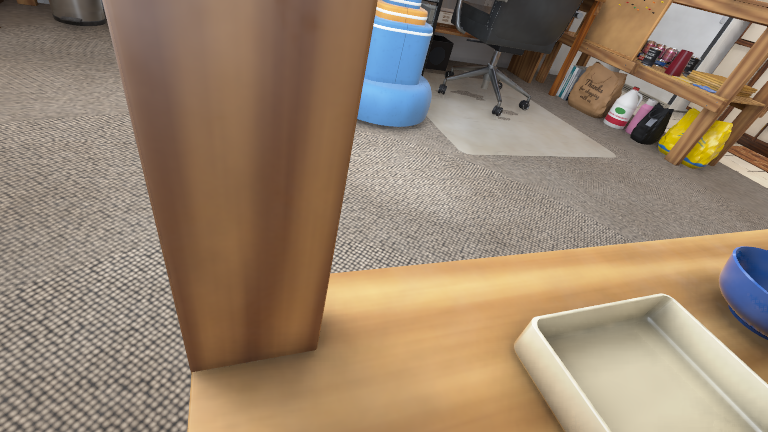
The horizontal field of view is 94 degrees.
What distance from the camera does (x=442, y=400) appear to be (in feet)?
0.87

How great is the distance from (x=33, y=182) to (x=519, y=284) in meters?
1.37

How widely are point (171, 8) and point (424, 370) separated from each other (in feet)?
0.89

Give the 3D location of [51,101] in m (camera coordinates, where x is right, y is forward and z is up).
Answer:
(-1.305, 1.406, 0.449)

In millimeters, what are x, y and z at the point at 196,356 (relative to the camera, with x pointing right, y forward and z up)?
(-123, 235, -92)

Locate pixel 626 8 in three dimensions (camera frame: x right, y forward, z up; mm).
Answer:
(1724, 2546, 1475)

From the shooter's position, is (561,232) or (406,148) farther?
(406,148)

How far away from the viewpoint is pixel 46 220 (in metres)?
0.96

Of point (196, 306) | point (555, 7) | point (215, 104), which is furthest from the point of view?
point (555, 7)

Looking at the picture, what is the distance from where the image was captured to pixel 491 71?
2.46 m

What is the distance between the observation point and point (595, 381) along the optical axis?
30.2 centimetres

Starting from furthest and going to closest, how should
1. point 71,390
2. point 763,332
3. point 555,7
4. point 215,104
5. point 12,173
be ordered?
point 555,7
point 12,173
point 71,390
point 763,332
point 215,104

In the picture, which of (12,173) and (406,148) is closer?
(12,173)

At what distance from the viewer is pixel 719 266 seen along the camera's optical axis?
49.5cm

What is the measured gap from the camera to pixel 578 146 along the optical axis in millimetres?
2250

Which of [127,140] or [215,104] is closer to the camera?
[215,104]

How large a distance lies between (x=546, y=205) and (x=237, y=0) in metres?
1.66

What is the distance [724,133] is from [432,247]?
2303 millimetres

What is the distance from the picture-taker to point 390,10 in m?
1.64

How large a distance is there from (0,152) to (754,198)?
363.8 cm

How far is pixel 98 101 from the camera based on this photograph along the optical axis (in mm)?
1478

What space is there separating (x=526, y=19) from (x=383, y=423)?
238.3 centimetres

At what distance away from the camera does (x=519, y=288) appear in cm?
37.7
